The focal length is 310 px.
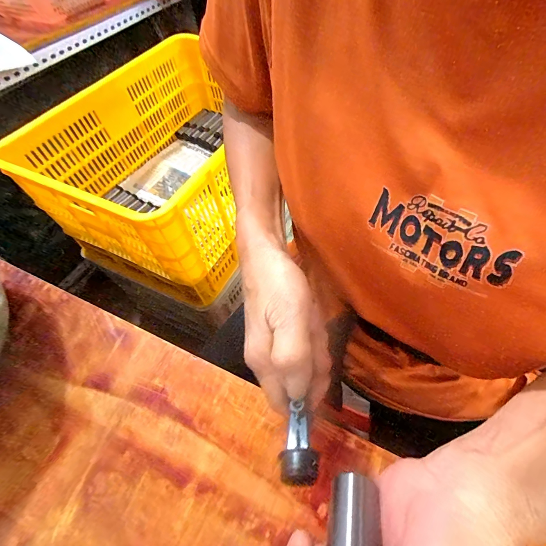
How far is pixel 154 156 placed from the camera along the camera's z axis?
0.93 meters

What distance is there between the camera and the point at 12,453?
0.28 meters

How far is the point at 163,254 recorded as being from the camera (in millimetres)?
602

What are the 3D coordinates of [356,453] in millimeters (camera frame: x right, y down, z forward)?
(69, 147, 252)

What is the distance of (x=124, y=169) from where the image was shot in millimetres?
875

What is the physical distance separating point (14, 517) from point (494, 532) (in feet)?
1.05

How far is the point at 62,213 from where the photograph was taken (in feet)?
2.22

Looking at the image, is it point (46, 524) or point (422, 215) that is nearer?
point (422, 215)

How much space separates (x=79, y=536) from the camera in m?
0.24

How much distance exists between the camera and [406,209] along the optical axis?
18.6 centimetres

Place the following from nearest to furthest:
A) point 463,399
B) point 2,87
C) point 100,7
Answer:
point 463,399 → point 2,87 → point 100,7

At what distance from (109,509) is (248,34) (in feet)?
1.26

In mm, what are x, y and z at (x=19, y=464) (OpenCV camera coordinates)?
(-201, 153, 275)

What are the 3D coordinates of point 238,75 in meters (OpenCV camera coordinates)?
(-0.030, -0.182, 0.285)

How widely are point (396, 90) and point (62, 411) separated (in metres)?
0.36

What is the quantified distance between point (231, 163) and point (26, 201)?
3.195 feet

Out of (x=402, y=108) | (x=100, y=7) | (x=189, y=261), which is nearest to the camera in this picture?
(x=402, y=108)

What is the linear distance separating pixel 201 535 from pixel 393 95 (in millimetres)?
322

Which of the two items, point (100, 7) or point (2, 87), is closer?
point (2, 87)

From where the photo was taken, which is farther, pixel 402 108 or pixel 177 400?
pixel 177 400

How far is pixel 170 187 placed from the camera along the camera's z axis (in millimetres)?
857

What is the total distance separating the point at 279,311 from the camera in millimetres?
204

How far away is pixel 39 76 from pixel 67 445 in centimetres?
91.3
